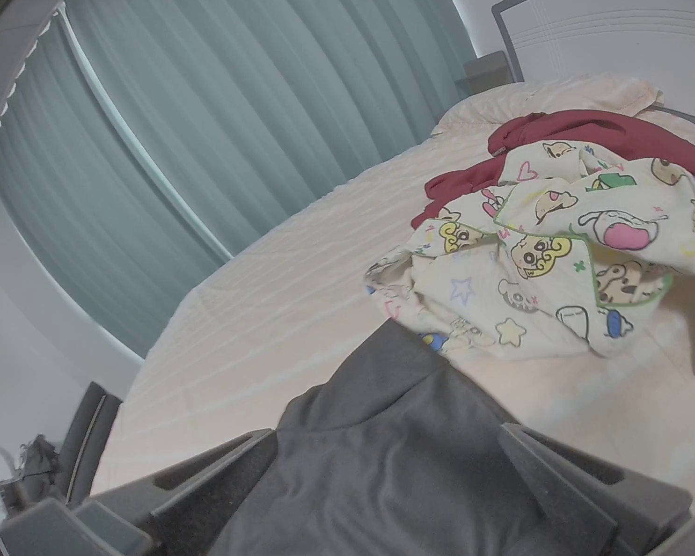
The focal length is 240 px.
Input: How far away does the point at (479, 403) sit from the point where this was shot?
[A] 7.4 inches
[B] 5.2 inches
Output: B
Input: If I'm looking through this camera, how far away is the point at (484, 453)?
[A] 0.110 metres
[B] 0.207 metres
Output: A
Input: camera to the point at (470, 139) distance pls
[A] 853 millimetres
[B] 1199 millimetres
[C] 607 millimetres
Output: C
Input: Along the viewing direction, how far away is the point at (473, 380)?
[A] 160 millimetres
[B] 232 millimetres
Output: A
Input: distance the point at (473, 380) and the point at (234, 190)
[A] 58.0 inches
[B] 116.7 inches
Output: A
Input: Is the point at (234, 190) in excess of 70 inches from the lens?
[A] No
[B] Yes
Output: A
